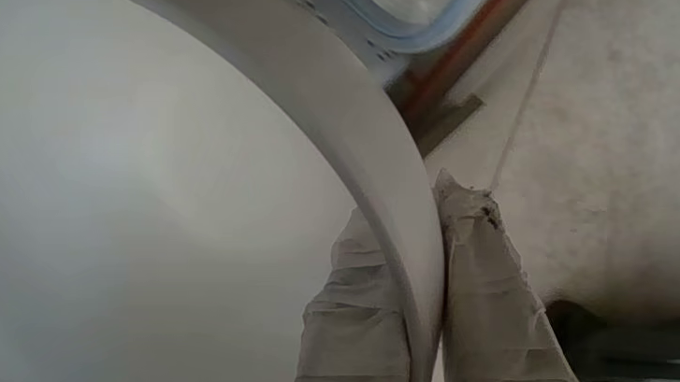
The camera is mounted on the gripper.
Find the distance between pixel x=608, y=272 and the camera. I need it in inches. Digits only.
26.3
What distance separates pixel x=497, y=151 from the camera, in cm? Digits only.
66.4
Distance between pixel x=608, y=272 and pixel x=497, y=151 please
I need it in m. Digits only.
0.190
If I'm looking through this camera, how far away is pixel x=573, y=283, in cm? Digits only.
69.1
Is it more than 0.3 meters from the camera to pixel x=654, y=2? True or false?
true
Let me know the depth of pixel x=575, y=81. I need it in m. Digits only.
0.593
